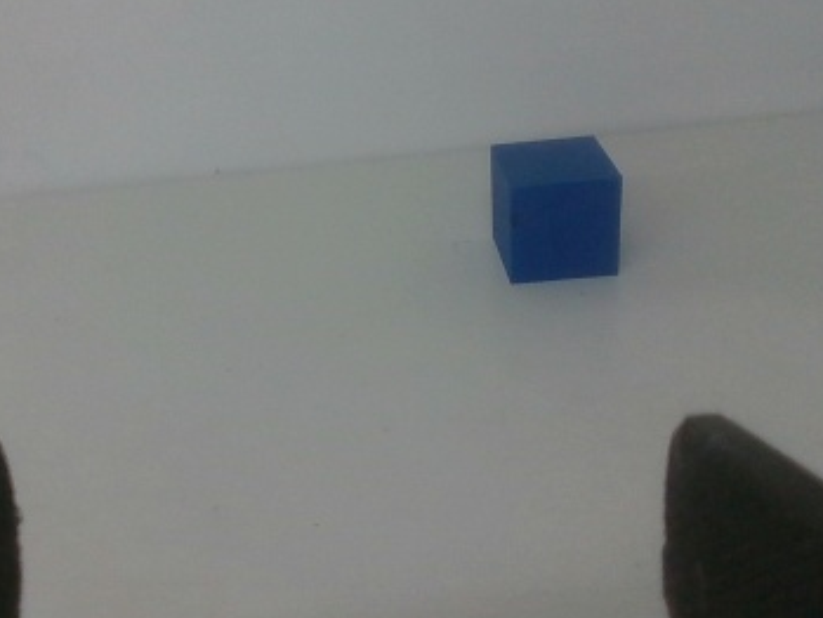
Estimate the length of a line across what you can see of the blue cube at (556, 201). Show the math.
Actual span ≈ 6.7 cm
Edge pixels: (556, 140), (556, 279)
Span in the image = 279 - 140 = 139 px
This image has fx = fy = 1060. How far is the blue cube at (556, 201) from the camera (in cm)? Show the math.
Depth = focal length × actual span / span in the image = 1060 × 6.7 / 139 = 51.1 cm
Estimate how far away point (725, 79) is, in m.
0.63
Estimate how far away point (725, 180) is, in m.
0.57
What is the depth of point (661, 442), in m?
0.39
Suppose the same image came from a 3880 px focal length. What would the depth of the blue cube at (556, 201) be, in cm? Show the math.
Depth = focal length × actual span / span in the image = 3880 × 6.7 / 139 = 187.0 cm
